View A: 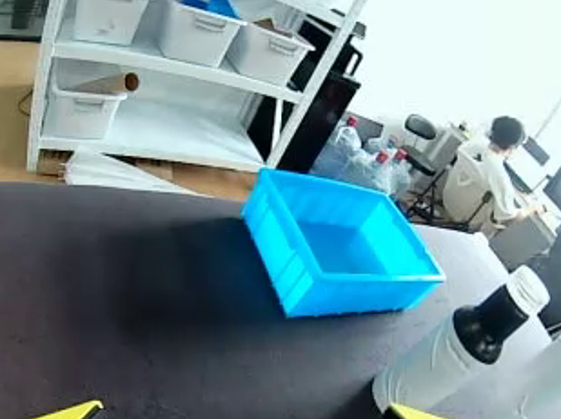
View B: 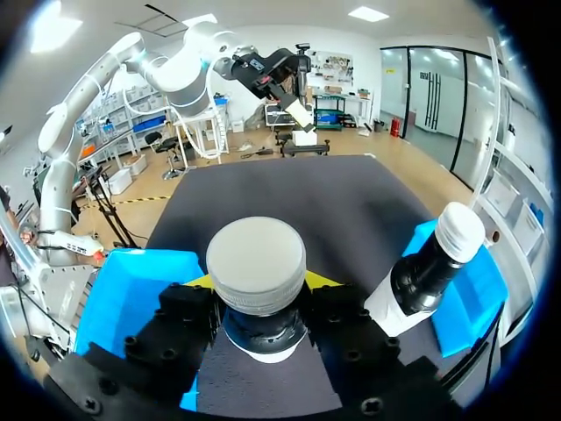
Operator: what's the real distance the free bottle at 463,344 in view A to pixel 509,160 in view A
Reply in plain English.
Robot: Looks like 2702 mm.
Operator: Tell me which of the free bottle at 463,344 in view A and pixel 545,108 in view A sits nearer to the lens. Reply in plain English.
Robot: Closer: the free bottle at 463,344 in view A
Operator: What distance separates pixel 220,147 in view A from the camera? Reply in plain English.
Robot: 1822 mm, roughly.
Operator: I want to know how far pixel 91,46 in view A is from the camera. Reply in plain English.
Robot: Its depth is about 1168 mm.
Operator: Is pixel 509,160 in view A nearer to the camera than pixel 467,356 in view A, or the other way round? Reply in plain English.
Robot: Should be pixel 467,356 in view A.
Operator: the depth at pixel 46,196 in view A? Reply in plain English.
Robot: Close to 362 mm.
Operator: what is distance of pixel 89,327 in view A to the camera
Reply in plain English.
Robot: Around 277 mm.
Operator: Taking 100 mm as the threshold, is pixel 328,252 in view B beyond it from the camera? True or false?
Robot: True.
